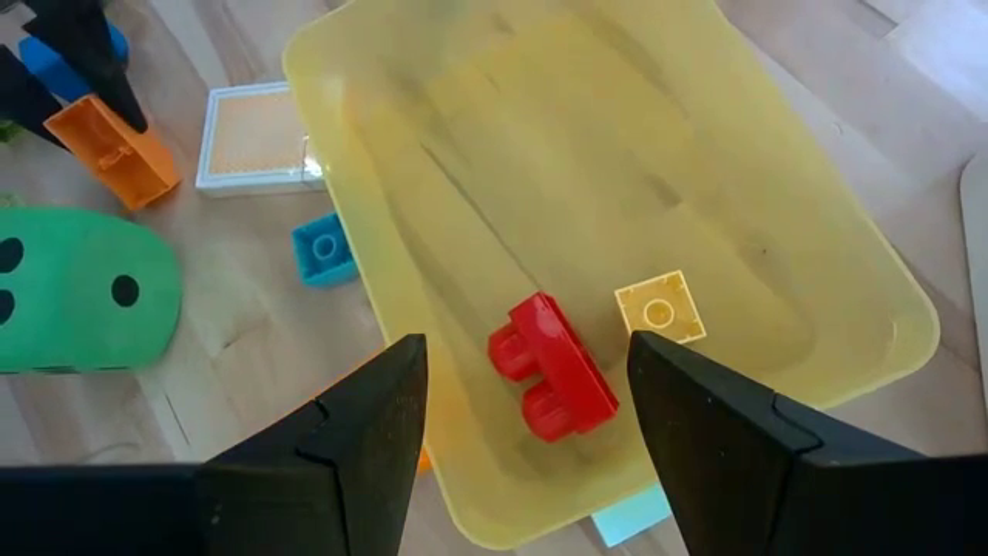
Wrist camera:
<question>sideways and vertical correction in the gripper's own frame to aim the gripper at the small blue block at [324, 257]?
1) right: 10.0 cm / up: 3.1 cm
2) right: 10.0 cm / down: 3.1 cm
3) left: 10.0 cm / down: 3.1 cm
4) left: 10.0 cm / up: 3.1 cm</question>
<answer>3</answer>
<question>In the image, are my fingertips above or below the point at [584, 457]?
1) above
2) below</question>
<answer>1</answer>
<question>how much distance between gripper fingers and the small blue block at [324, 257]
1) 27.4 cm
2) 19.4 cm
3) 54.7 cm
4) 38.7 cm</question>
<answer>2</answer>
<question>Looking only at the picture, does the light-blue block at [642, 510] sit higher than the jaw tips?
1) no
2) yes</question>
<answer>1</answer>
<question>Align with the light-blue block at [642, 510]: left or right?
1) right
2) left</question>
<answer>1</answer>
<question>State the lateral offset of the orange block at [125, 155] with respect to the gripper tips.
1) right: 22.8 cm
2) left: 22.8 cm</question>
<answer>2</answer>
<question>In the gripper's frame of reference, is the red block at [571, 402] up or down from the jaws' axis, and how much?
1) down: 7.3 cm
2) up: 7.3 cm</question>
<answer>1</answer>
